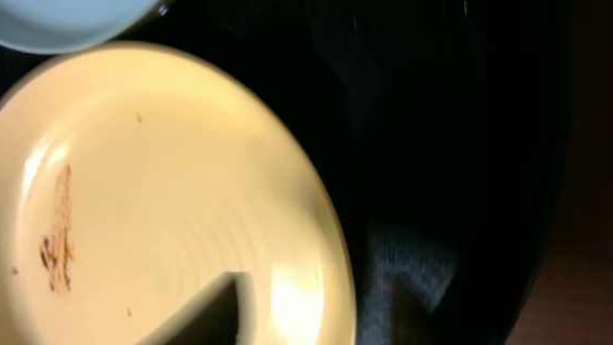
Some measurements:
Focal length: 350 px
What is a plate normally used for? A plate is normally used for serving and eating food.
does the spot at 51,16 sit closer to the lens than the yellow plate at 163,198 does no
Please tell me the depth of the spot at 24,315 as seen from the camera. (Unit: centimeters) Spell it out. sixteen centimetres
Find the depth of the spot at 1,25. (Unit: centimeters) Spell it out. sixteen centimetres
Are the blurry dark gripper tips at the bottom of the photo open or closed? Open, with a gap between them.
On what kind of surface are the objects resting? A dark, black surface.
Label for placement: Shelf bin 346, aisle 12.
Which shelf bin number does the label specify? The label specifies shelf bin 346.
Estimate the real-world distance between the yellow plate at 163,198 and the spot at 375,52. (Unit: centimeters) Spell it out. ten centimetres
